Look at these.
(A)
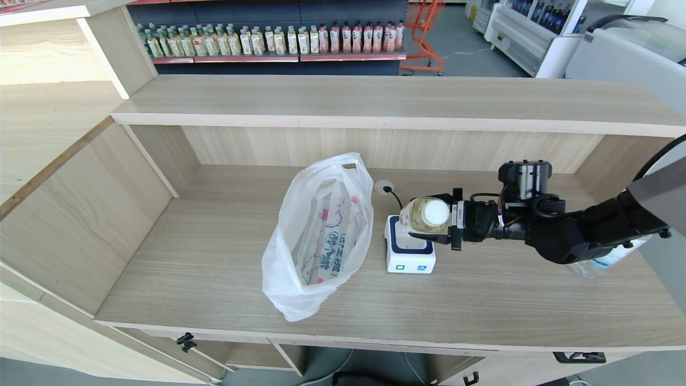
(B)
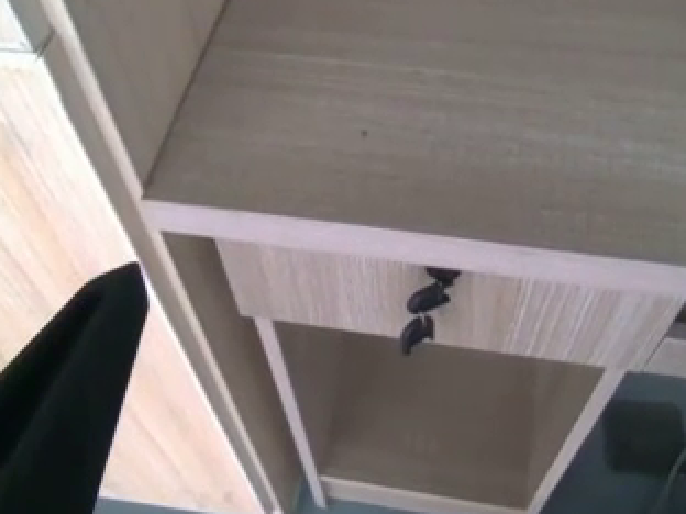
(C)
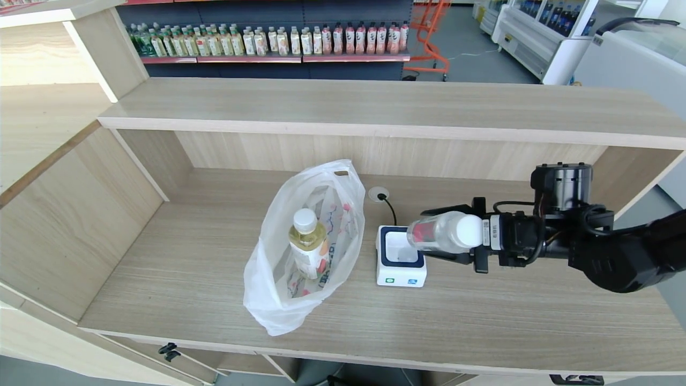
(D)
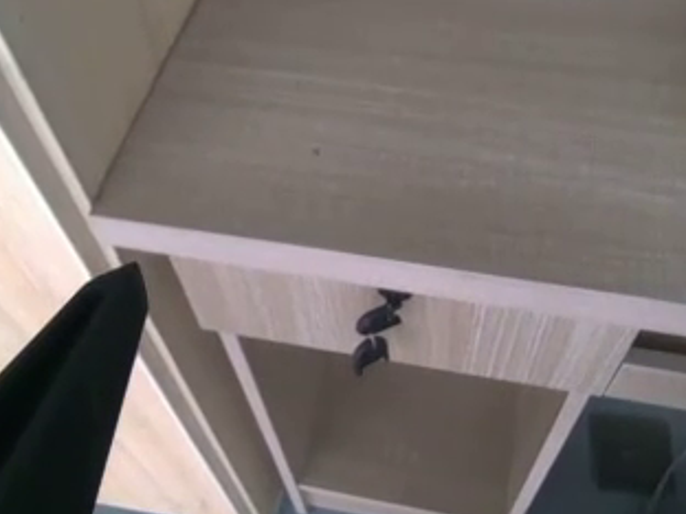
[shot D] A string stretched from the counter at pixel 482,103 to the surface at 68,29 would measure 24.2 centimeters.
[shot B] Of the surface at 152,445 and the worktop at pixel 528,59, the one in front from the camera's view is the worktop at pixel 528,59.
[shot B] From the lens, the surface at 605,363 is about 50.3 centimeters away.
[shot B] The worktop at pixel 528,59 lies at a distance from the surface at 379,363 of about 61.6 centimeters.
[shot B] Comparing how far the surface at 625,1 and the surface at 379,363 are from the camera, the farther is the surface at 379,363.
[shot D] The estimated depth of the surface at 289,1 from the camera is 52.7 centimeters.
